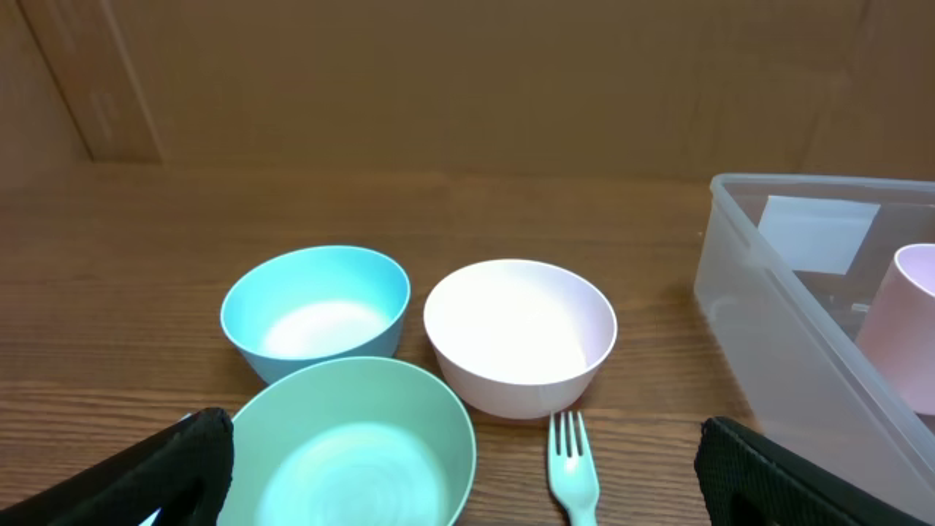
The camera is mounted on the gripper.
### Scanning the photo from its left edge to its right, does the centre come after or before the cup?
Before.

### Is less or more of the cup found on the photo's left half than on its right half?
Less.

